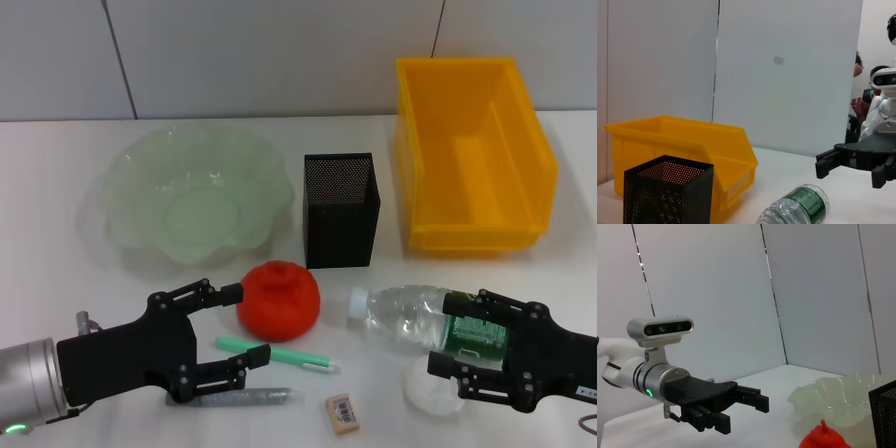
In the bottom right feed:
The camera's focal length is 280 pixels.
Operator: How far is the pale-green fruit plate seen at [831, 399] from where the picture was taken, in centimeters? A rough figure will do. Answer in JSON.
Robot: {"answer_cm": 56}
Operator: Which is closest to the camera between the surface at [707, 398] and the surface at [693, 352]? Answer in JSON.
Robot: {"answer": "surface at [707, 398]"}
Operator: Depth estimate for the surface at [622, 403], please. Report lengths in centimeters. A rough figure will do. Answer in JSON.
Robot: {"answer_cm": 83}
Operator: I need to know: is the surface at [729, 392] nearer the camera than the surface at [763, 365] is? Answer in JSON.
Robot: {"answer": true}
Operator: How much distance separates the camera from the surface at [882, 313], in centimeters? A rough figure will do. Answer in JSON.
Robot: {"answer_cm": 61}
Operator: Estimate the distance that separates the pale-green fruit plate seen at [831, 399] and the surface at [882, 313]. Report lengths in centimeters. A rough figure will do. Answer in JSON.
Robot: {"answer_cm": 22}
